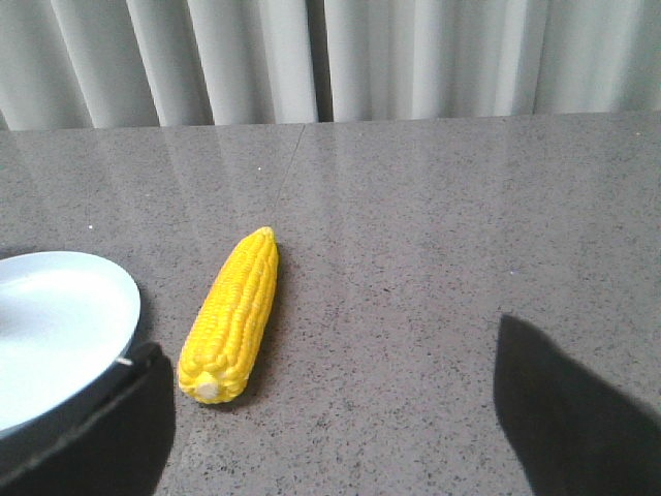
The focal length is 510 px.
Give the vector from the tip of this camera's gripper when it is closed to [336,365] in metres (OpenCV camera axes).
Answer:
(0.003, 0.060, 0.246)

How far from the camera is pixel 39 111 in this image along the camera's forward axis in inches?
31.19

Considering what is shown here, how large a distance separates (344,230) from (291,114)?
0.30m

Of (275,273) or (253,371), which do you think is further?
(275,273)

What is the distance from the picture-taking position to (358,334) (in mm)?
385

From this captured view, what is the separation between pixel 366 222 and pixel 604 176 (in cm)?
26.3

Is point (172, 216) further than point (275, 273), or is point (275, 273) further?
point (172, 216)

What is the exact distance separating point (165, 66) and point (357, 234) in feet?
1.37

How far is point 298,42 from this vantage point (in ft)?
2.23

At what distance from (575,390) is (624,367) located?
1.006 feet

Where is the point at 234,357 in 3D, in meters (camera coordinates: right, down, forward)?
(-0.059, 0.077, 0.323)

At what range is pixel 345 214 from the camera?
52.6 centimetres

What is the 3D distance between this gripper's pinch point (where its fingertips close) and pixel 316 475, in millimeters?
211

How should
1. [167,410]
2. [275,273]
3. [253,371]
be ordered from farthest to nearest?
[275,273] > [253,371] > [167,410]

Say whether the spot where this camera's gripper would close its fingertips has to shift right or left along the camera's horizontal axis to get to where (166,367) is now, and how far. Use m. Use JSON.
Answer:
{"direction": "left", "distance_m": 0.038}

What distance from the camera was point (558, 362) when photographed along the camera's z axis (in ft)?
0.31

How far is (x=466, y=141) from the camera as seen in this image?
2.113 feet

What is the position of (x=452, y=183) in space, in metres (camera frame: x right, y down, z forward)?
(0.138, -0.058, 0.559)

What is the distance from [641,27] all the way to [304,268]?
0.52 m

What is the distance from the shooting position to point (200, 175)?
2.047ft

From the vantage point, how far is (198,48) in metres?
0.70

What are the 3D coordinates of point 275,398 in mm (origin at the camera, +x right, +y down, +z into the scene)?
(-35, 109, 344)

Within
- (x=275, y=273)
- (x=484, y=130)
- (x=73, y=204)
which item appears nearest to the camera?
(x=275, y=273)

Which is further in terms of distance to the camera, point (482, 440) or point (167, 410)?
point (482, 440)

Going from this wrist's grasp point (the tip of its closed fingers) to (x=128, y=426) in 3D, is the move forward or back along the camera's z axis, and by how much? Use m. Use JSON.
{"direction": "back", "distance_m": 0.023}

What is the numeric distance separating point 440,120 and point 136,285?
456 millimetres

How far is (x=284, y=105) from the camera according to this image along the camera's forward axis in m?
0.73
